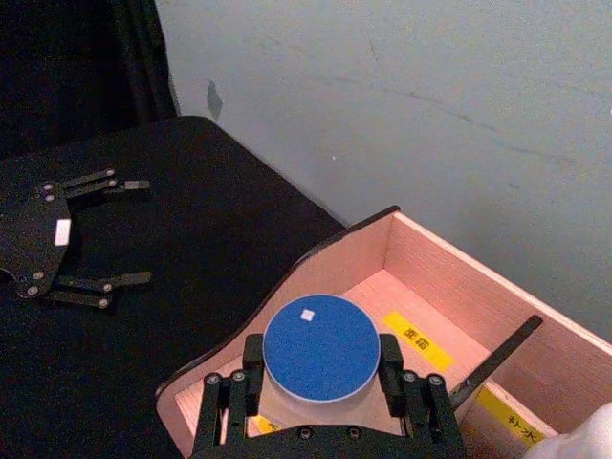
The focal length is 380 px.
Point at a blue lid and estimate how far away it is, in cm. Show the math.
Location: (320, 347)
Edge pixels: (263, 352), (379, 345)
Apparent size = sqrt((379 - 263)**2 + (352 - 345)**2) = 116 px
Real size ~ 4.6 cm
Depth = focal length * real size / apparent size = 380 * 4.6 / 116 = 15.1 cm
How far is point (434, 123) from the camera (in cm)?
30.8
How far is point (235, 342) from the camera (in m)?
0.226
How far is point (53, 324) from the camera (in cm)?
35.9
